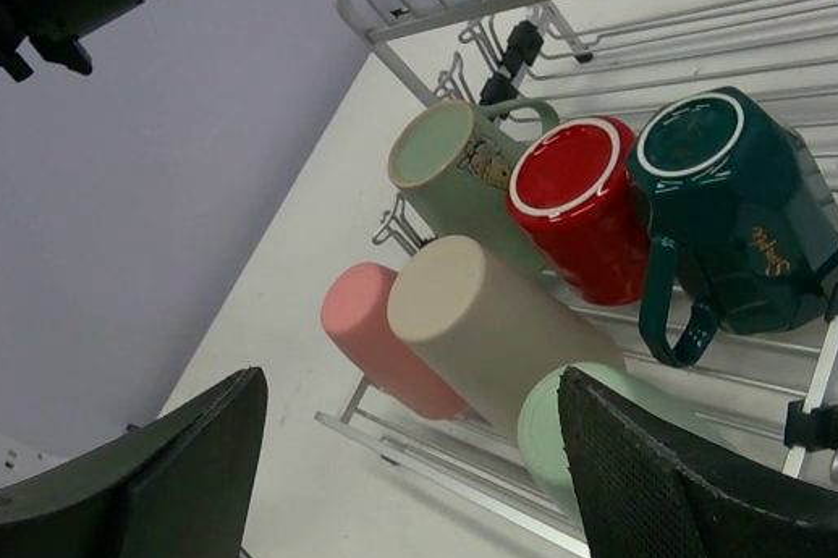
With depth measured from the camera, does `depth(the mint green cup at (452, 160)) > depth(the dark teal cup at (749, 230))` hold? yes
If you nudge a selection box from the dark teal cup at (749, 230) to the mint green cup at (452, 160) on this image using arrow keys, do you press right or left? left
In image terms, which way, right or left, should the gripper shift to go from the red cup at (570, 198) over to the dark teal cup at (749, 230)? right
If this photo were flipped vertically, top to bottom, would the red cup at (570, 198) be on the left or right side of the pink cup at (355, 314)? right
